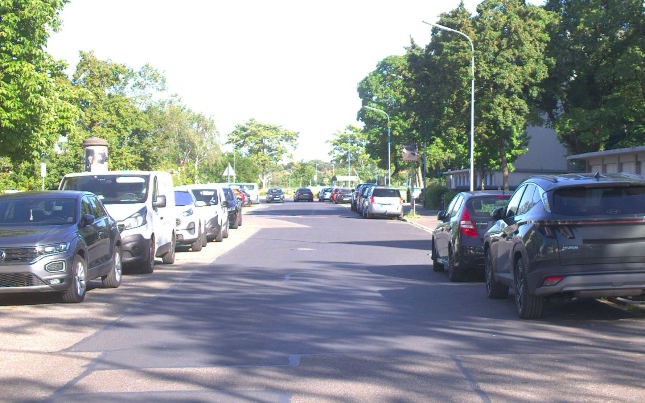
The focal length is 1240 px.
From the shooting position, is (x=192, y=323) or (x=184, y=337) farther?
(x=192, y=323)

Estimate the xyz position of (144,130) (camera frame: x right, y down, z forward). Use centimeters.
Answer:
(-1145, -454, 7984)

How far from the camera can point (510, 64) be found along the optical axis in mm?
57098

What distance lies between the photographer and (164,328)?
1396cm

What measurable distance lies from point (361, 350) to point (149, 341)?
2308 mm

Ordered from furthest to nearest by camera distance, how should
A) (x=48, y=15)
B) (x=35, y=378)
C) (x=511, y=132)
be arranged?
(x=511, y=132) → (x=48, y=15) → (x=35, y=378)

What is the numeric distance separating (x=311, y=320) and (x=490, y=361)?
410 centimetres

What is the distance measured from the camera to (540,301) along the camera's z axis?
13.9 m

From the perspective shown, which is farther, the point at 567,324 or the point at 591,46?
the point at 591,46

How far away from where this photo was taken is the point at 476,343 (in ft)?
40.7

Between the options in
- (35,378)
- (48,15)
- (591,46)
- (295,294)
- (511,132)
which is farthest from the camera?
(511,132)

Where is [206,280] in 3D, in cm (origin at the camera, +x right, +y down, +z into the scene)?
(-198, 135, 2126)

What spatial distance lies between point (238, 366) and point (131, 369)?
925mm

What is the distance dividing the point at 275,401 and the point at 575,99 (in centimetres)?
5182

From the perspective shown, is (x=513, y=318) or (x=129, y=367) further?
(x=513, y=318)

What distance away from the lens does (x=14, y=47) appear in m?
28.1

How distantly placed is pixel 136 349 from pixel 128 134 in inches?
2689

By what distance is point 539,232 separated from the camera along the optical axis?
1368cm

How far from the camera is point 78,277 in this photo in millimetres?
16405

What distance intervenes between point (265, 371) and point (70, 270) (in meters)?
6.40

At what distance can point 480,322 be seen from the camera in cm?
1454

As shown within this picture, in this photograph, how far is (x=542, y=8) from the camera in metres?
57.3

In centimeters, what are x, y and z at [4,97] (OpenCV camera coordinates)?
(-689, -225, 2695)
